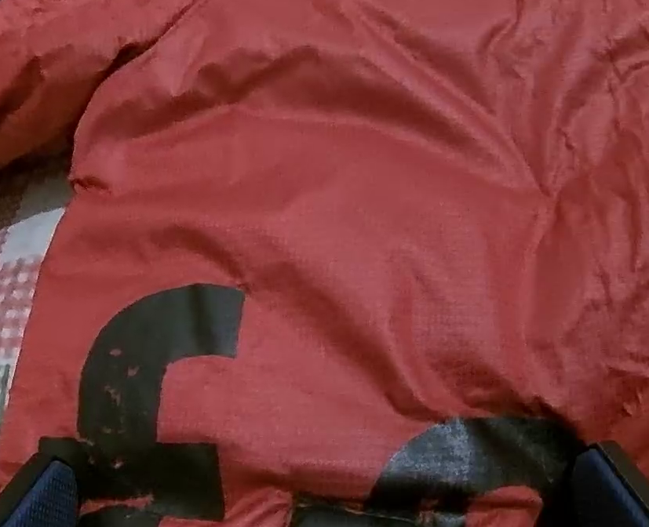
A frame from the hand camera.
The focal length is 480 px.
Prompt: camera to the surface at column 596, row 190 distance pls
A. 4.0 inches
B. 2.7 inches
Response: A.

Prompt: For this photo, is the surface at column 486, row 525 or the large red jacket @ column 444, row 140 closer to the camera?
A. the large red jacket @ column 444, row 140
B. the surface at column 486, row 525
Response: B.

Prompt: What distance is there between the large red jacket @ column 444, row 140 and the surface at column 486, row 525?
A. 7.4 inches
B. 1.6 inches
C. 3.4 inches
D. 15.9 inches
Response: C.

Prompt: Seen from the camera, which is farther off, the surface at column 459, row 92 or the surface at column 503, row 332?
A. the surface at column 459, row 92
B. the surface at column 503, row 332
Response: A.

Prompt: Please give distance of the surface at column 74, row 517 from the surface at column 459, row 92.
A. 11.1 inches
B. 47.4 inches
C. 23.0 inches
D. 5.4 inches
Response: D.

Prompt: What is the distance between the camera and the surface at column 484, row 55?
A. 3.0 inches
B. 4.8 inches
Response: B.

